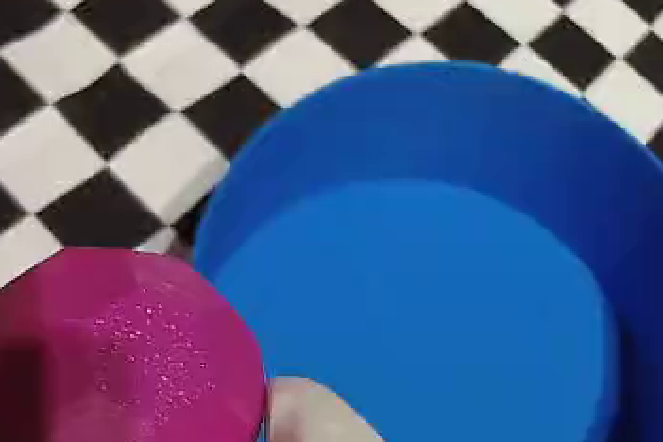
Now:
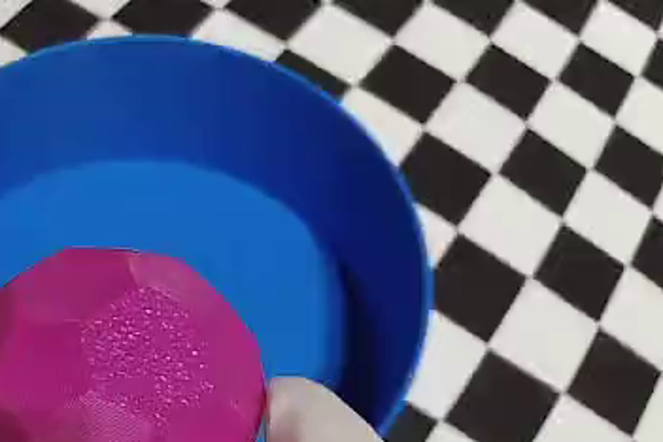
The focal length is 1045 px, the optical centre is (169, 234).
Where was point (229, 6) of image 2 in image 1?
[532, 45]
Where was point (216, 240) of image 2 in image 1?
[512, 280]
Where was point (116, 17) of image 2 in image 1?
[426, 35]
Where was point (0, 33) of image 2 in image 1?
[310, 27]
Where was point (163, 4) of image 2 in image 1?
[471, 30]
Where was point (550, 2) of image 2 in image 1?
out of view
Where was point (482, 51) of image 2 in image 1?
out of view
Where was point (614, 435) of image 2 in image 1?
out of view
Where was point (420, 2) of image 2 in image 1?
out of view
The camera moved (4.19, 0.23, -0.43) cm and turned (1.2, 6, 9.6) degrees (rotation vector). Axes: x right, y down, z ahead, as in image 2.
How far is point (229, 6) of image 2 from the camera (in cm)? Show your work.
Same point in image 1: (532, 45)
Lens distortion: too large to triangulate
Estimated depth ≈ 25.9 cm
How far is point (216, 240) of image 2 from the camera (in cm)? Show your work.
Same point in image 1: (512, 280)
Lens distortion: too large to triangulate
Estimated depth ≈ 22.3 cm
